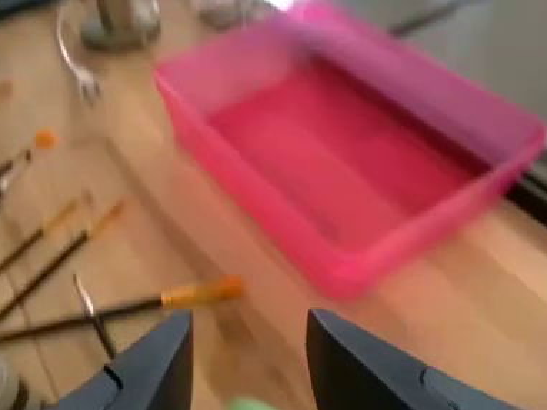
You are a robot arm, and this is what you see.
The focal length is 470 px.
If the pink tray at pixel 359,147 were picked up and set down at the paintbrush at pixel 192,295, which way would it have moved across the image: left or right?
left

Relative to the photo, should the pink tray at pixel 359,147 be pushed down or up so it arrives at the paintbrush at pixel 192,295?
down

